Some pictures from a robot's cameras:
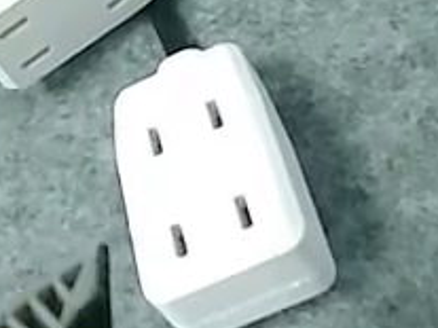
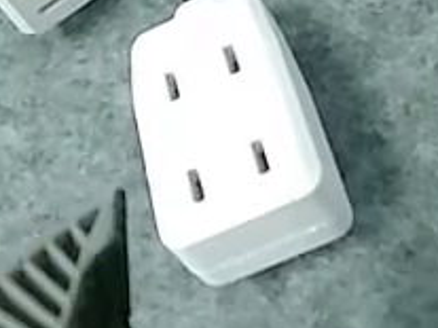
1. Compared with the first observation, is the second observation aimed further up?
No.
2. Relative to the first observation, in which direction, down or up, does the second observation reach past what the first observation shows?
Down.
